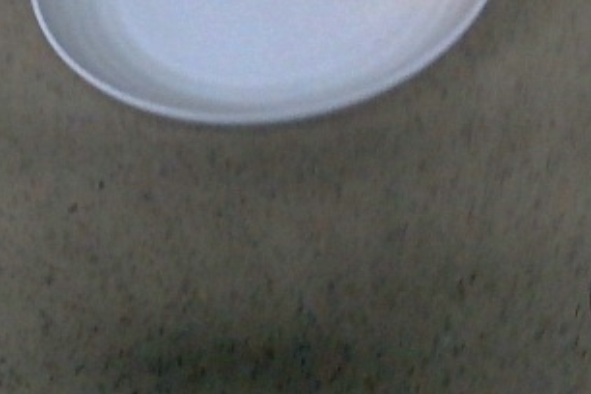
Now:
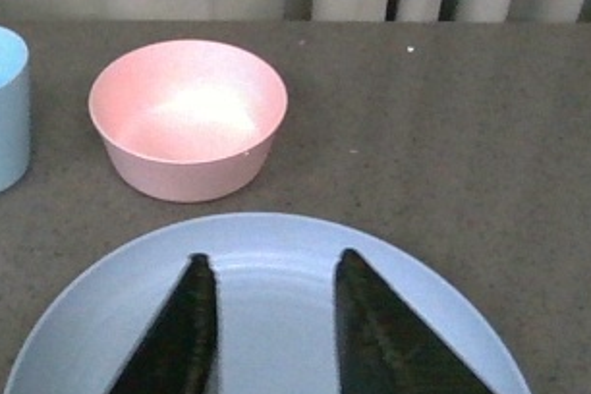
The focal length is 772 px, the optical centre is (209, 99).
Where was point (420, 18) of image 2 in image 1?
out of view
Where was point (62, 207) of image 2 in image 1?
out of view
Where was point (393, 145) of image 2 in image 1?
out of view
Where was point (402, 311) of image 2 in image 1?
on the gripper
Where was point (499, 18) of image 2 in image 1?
out of view
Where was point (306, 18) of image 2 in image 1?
out of view
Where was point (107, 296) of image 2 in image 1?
out of view
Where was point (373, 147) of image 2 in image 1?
out of view
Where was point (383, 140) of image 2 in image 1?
out of view
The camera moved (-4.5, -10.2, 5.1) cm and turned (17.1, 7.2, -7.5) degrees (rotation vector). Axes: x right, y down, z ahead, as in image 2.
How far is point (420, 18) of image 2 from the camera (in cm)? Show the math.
In image 1: out of view, so can't triangulate
Estimated depth ≈ 63.3 cm
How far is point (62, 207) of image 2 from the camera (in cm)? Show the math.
In image 1: out of view, so can't triangulate
Estimated depth ≈ 45.6 cm
